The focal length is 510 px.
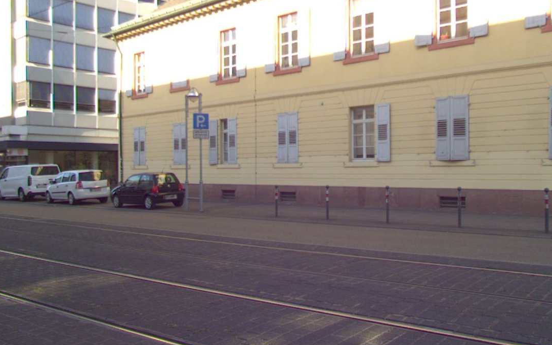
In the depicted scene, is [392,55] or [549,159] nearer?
[549,159]

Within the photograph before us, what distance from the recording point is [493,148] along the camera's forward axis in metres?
15.5

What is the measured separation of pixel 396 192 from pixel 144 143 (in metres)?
15.1

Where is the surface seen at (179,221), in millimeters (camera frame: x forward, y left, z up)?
(16331, 3050, -1509)

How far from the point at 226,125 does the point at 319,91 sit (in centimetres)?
595

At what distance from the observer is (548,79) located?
47.3 feet

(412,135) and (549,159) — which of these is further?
(412,135)

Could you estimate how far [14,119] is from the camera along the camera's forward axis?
3897 centimetres

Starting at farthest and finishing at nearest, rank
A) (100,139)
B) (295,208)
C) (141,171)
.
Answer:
(100,139) → (141,171) → (295,208)

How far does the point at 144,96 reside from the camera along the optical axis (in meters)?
27.5

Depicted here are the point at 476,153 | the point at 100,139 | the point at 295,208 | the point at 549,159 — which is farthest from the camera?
the point at 100,139

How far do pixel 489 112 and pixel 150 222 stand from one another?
1107cm

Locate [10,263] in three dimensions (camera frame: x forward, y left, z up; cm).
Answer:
(821, 417, -140)

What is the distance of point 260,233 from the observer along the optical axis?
12.7m

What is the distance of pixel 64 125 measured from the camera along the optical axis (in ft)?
131

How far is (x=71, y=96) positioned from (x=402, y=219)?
108ft

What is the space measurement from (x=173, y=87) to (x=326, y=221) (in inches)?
548

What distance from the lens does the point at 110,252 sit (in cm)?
914

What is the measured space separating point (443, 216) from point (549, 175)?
3.18 metres

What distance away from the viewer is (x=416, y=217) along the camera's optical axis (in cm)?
1528

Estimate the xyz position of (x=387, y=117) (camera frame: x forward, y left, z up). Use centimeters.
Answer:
(1783, -393, 186)

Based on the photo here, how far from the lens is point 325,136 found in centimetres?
1968

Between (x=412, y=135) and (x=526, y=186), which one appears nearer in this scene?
(x=526, y=186)
